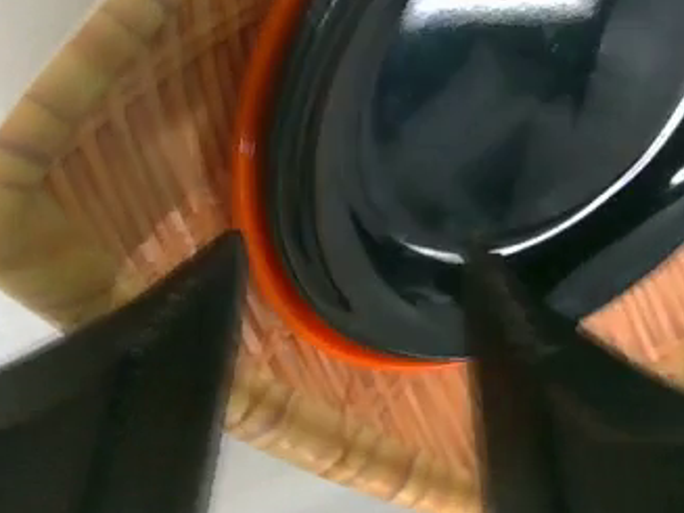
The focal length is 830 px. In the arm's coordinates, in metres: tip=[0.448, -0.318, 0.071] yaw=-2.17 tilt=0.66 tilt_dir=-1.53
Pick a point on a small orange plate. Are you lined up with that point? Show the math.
Small orange plate: at (262, 93)
Going straight down, the gripper lands at: (309, 204)
Offset right in the picture: about -0.007 m
Offset up in the picture: about 0.025 m
Picture right, in the arm's axes = (cos(yaw), sin(yaw)) = (cos(-2.17), sin(-2.17)) = (-0.564, -0.826)
Picture up, in the arm's axes = (-sin(yaw), cos(yaw)) = (0.826, -0.564)
Move = offset right * picture right + offset up * picture up = -0.007 * (-0.564, -0.826) + 0.025 * (0.826, -0.564) = (0.025, -0.008) m
Goal = tip + move = (0.448, -0.318) + (0.025, -0.008) = (0.473, -0.326) m
Distance to move = sqrt(0.025^2 + (-0.008)^2) = 0.026 m
Lined up (within 0.02 m)? 0.026 >= 0.02, so no
